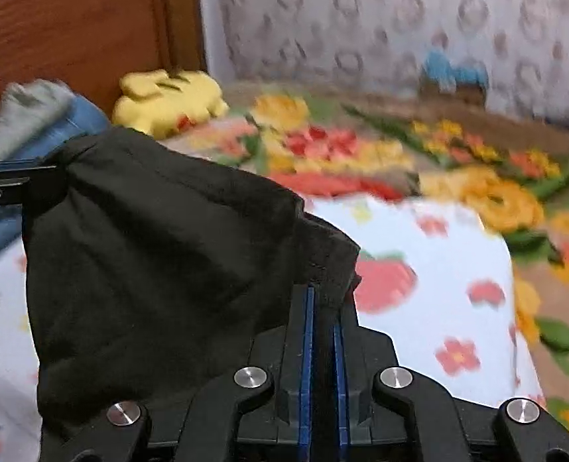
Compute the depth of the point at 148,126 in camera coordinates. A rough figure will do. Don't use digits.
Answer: one hundred six centimetres
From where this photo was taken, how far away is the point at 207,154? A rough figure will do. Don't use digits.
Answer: one hundred five centimetres
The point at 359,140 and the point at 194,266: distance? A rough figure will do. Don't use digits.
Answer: ninety-seven centimetres
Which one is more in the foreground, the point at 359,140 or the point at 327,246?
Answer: the point at 327,246
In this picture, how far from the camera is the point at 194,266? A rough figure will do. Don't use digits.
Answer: sixteen centimetres
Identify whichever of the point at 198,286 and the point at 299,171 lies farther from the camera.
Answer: the point at 299,171
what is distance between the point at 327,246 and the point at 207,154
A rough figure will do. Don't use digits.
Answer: ninety-five centimetres
